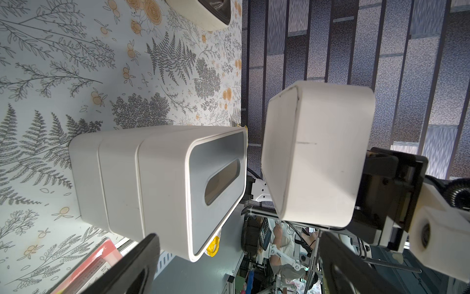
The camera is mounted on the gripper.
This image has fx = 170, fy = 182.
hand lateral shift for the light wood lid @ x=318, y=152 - Right: 0.06 m
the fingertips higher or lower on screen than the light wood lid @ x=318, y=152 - Lower
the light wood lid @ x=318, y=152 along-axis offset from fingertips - 0.05 m
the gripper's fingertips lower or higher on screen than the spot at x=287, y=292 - Higher
